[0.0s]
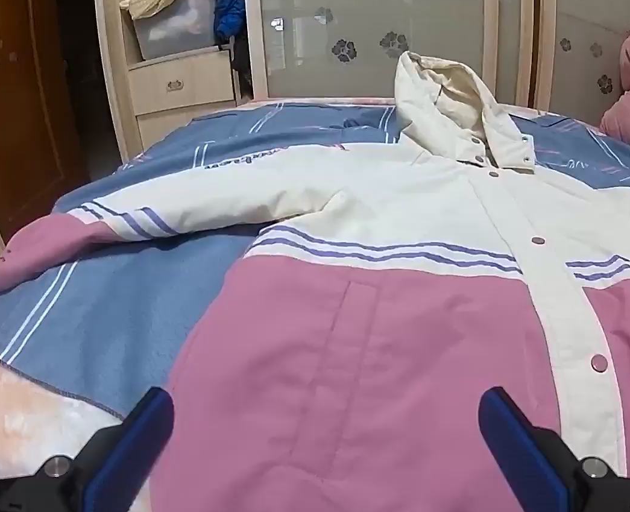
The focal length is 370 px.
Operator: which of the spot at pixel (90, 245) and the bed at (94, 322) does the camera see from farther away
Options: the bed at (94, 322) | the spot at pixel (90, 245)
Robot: the spot at pixel (90, 245)
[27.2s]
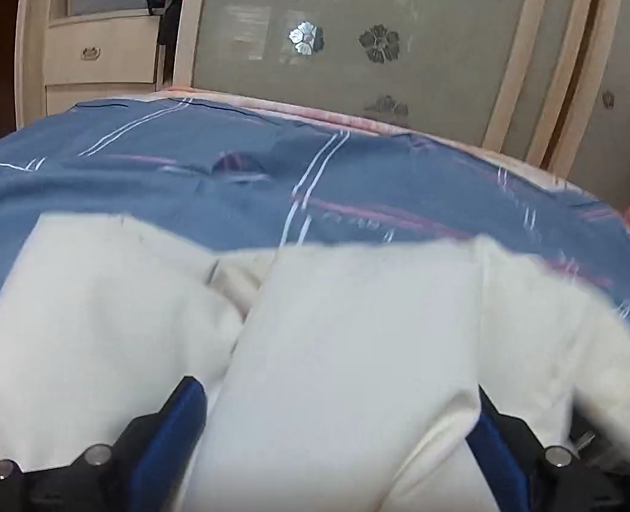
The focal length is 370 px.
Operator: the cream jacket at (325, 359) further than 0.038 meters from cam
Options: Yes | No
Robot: Yes
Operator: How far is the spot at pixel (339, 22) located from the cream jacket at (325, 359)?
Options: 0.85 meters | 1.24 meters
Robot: 0.85 meters
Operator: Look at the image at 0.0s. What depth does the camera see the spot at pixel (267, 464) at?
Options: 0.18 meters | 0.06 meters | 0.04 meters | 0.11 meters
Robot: 0.18 meters
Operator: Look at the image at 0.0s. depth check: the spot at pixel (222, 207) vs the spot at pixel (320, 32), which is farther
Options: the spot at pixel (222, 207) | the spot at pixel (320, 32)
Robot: the spot at pixel (320, 32)
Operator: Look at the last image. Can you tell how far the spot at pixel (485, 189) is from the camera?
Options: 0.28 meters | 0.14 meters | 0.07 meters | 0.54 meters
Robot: 0.54 meters
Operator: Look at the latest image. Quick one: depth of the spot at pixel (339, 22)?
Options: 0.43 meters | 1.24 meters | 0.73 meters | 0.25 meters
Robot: 0.73 meters
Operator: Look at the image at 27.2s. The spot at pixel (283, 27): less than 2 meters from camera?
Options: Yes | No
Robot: Yes
